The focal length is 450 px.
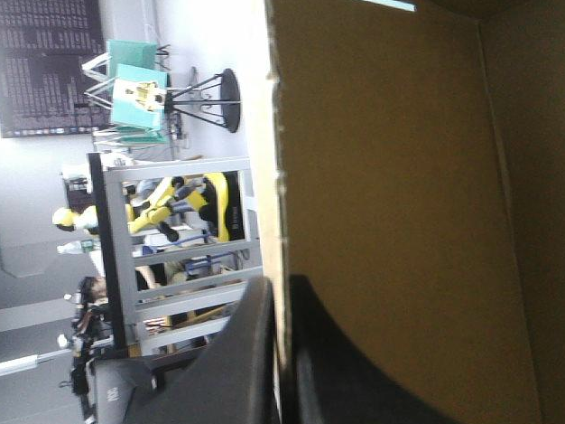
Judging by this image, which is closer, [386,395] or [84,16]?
[386,395]

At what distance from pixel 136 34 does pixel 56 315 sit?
11.416 feet

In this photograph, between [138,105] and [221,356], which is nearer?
[221,356]

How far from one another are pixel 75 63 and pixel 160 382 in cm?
489.5

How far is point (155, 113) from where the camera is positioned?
10.050ft

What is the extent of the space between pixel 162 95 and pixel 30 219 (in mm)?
3121

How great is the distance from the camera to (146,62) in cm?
323.5

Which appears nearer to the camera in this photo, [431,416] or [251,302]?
[431,416]

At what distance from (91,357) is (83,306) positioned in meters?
0.542

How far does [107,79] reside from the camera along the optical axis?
3.154m

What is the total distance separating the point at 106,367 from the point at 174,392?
162.9cm

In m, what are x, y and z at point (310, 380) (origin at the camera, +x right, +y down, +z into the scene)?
(0.004, 0.027, 0.072)

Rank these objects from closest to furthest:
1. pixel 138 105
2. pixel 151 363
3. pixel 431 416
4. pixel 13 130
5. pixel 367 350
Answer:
1. pixel 431 416
2. pixel 367 350
3. pixel 151 363
4. pixel 138 105
5. pixel 13 130

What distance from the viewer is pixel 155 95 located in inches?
121.52

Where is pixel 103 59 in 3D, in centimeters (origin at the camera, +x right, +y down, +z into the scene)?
(-132.5, -113.1, 325.9)

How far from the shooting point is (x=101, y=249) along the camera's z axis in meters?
1.663

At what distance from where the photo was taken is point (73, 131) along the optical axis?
530.4 centimetres

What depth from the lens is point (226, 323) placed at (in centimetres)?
9.2

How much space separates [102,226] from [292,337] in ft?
5.618

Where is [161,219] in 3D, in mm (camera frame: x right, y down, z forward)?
(-866, 51, 3181)

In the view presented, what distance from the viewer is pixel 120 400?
1.345 m

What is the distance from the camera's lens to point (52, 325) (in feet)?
16.990

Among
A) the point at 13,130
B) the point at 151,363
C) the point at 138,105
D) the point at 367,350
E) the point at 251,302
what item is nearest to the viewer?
the point at 251,302
